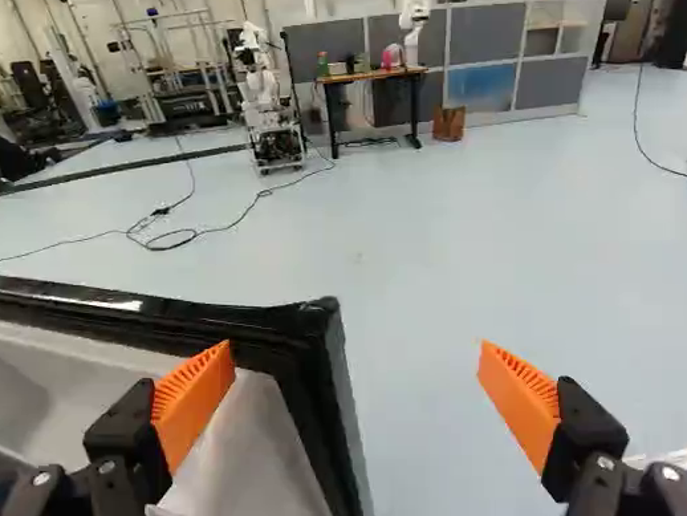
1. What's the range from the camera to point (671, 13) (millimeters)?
6040 mm, roughly.
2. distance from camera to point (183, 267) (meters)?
Estimated at 1.866 m.
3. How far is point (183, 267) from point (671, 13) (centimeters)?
Estimated: 994.3 cm.
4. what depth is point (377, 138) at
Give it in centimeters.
Roughly 385.4 cm.
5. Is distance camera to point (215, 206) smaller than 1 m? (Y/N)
N
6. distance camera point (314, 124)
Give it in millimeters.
I'd estimate 3732 mm.
